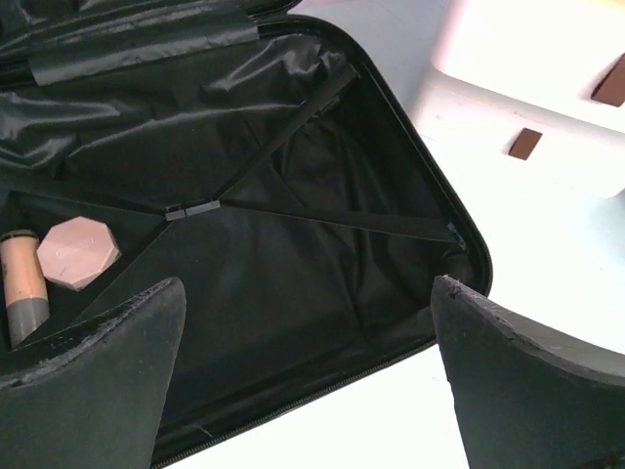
between the pink box at (77, 253) and the surface at (526, 203) which is further from camera
(A) the surface at (526, 203) (B) the pink box at (77, 253)
Answer:
(A)
What depth would a depth sensor at the camera report for the luggage at (287, 253)?
(A) 9 centimeters (B) 42 centimeters (C) 20 centimeters
Answer:
(B)
Find the distance between the surface at (300, 172) and the camera.
(A) 206 centimeters (B) 98 centimeters (C) 47 centimeters (D) 22 centimeters
Answer:
(C)
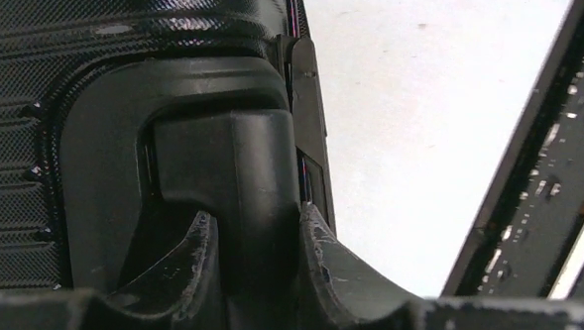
between the surface at (434, 238) and the surface at (67, 28) which is further from camera
(A) the surface at (434, 238) (B) the surface at (67, 28)
Answer:
(A)
What depth would a depth sensor at the camera report for the surface at (569, 274)?
(A) 23 centimeters (B) 32 centimeters
Answer:
(B)
Find the distance between the black handle at (228, 170) and the camera.
(A) 23 centimeters (B) 43 centimeters (C) 6 centimeters (D) 12 centimeters
Answer:
(D)
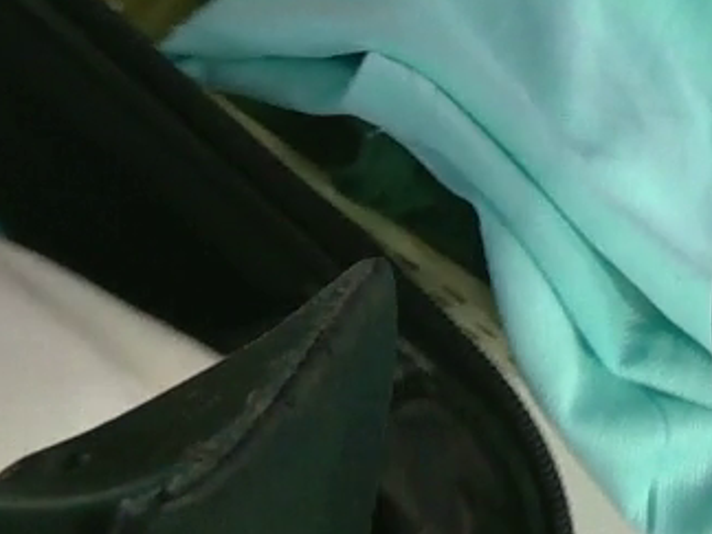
between the teal cloth at (662, 12) and the surface at (245, 115) which is further from camera
(A) the surface at (245, 115) (B) the teal cloth at (662, 12)
Answer:
(B)
What depth would a depth sensor at the camera report for the surface at (220, 16)?
(A) 21 centimeters (B) 11 centimeters
Answer:
(A)
Find the distance between the surface at (60, 161) and the camera.
(A) 13 centimeters (B) 36 centimeters (C) 22 centimeters
Answer:
(C)
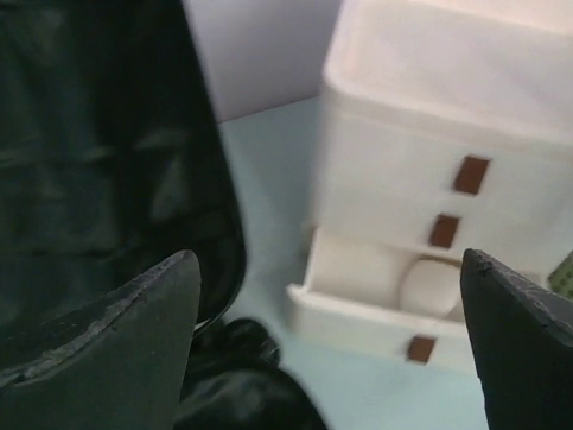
between the surface at (464, 375) and the white drawer box at (490, 68) which is further from camera
(A) the surface at (464, 375) (B) the white drawer box at (490, 68)
Answer:
(A)
What depth would a depth sensor at the camera report for the surface at (434, 77)?
(A) 13 centimeters (B) 7 centimeters (C) 42 centimeters (D) 23 centimeters
Answer:
(C)
Find the distance between the surface at (524, 273) and the camera.
(A) 28 centimeters (B) 15 centimeters (C) 50 centimeters
Answer:
(C)
